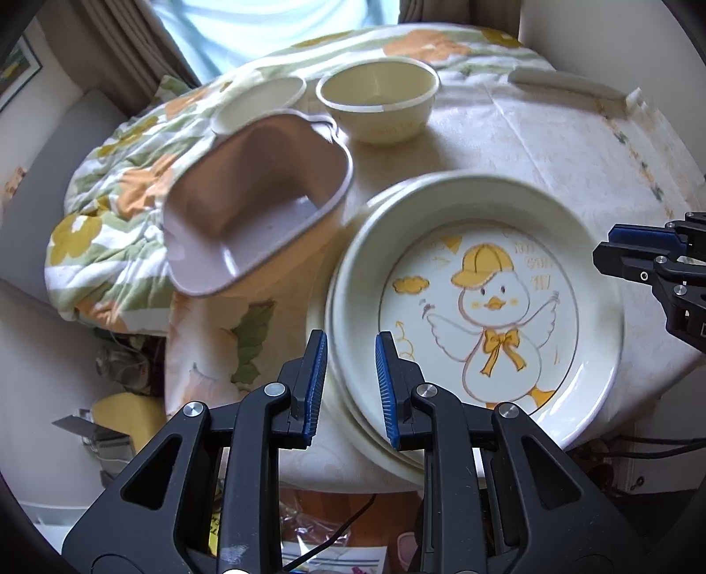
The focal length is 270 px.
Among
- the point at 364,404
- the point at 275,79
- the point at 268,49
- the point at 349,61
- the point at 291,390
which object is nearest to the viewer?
the point at 291,390

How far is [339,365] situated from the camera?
11.6cm

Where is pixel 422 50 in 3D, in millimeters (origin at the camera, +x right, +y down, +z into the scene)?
(212, -677, 606)

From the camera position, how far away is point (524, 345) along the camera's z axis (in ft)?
0.424

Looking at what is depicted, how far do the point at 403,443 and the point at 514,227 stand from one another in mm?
147

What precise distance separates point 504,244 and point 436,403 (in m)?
0.120

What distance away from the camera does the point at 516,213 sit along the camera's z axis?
148 mm

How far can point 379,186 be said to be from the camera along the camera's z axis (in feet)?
0.690

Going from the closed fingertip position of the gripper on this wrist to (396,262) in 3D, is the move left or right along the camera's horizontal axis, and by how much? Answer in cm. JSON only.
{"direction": "right", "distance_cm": 2.6}

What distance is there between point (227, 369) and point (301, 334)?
2.49 inches

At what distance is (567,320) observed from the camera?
12.6 cm

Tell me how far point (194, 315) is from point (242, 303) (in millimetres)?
46

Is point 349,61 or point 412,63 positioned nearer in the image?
point 412,63

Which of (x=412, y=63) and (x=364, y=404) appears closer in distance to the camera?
(x=364, y=404)

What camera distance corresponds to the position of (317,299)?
14.2 centimetres

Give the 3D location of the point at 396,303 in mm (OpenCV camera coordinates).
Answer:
(24, 18, 150)

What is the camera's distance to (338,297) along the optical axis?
12.9 centimetres

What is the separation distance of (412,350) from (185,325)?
6.84 inches

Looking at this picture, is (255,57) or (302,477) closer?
(302,477)

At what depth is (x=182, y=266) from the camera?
16.0 centimetres

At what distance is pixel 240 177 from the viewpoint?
21.7cm

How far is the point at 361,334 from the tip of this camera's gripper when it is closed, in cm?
0.5

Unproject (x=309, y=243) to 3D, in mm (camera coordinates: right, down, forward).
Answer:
(-25, -15, 152)

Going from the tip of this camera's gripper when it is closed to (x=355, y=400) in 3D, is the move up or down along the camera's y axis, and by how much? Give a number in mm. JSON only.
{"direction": "down", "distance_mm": 20}

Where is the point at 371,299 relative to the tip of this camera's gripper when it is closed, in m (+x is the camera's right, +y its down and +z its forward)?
(0.010, -0.020, 0.013)

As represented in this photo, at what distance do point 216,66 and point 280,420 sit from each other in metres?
1.554

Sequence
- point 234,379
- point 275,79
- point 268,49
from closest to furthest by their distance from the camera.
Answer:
point 234,379 < point 275,79 < point 268,49
